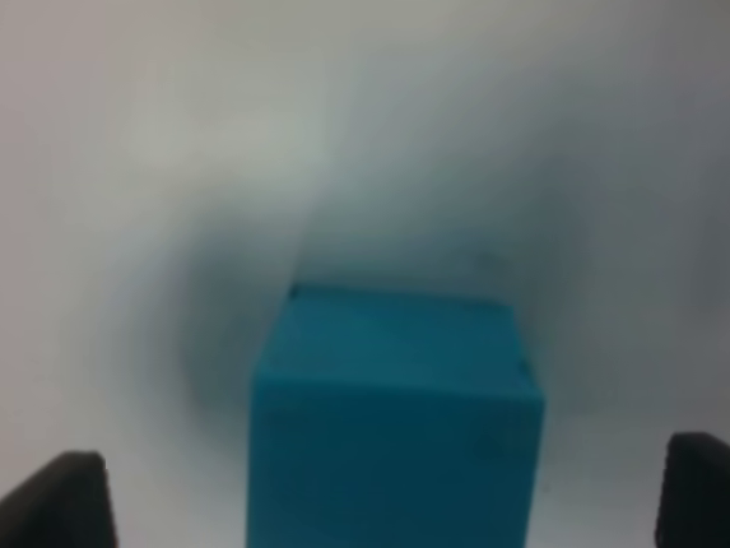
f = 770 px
From the viewpoint of this shot, is the surface at (610,142) under 60 mm away?
No.

In this picture, how far from the camera is the surface at (697,237)? A rough figure will do.
139 mm from the camera.

The surface at (317,13) from the surface at (697,237), distance? A rough figure will do.
My estimate is 77 mm.

Tell me the distance from the viewpoint to the surface at (184,117). A rough figure will do.
I'd estimate 137 mm.

Camera distance of the surface at (317,13)? A rough figure will do.
Around 132 mm.

Need the farther of the surface at (284,526) and the surface at (529,139) from the camera.
The surface at (529,139) is farther.

